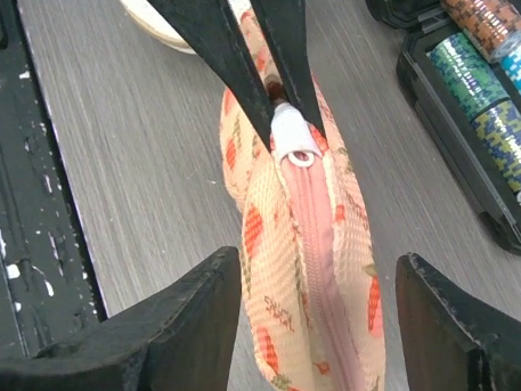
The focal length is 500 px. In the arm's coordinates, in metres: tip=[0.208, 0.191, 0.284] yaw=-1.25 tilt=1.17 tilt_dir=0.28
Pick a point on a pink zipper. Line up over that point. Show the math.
Pink zipper: pixel (301, 162)
Where the gripper would land: (317, 263)
Offset right in the image ≈ -0.005 m
Offset up in the image ≈ 0.028 m
Image right, in the arm's axes = (cos(yaw), sin(yaw)) = (cos(-1.25), sin(-1.25)) = (0.315, -0.949)
Image up, in the arm's axes = (-sin(yaw), cos(yaw)) = (0.949, 0.315)
Move = offset right · image right + offset up · image up = -0.005 · (0.315, -0.949) + 0.028 · (0.949, 0.315) = (0.025, 0.014) m
New position = tip + move = (0.208, 0.191) + (0.025, 0.014) = (0.233, 0.205) m
Length of the move = √(0.025² + 0.014²) = 0.029 m
Lined up before moving (within 0.02 m)? 0.029 ≥ 0.02, so no
